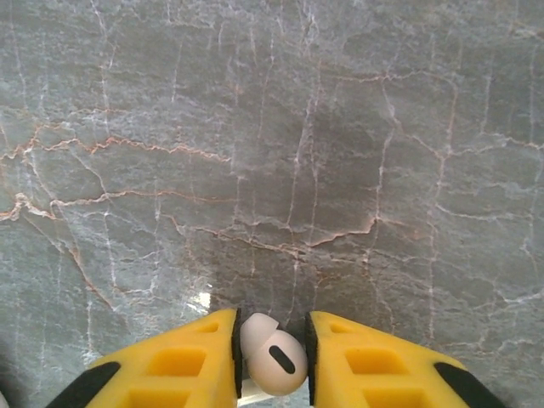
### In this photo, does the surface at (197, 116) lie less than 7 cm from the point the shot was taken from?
No

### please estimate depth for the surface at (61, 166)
It's 9.8 cm away.

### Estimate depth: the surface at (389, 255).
The depth is 8.7 cm.

